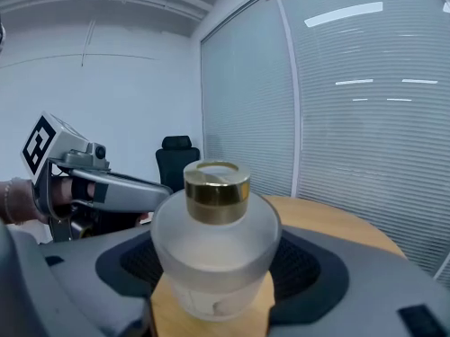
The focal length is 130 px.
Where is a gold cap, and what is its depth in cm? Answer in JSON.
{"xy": [217, 186], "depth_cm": 5.5}
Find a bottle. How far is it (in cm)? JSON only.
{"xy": [215, 233], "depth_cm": 5.8}
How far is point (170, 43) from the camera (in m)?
1.466
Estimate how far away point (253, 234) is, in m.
0.061
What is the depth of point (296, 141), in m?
0.780
